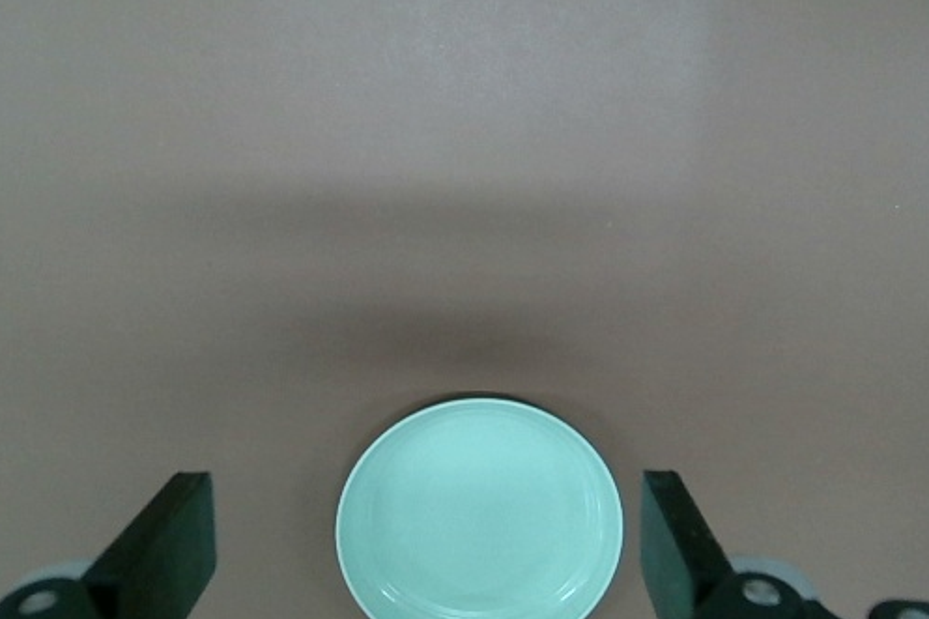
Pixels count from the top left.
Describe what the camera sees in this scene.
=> A round, pale mint-green plate sits on a plain grey-brown surface with soft shadows across it. Two dark gripper fingers come in from the bottom corners, one on each side of the plate. The rest of the surface is clear.
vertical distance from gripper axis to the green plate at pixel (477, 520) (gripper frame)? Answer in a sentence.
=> To line the gripper up with the green plate at pixel (477, 520) in its own frame, it must move 18.8 cm down.
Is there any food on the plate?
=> No, the plate is empty.
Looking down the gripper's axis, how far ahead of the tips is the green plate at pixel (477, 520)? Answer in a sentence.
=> The forward distance from the fingertips along the gripper's pointing direction to the green plate at pixel (477, 520) is 33.8 cm.
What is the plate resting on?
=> A plain grey-brown surface
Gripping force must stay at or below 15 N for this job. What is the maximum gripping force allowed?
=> 15 N
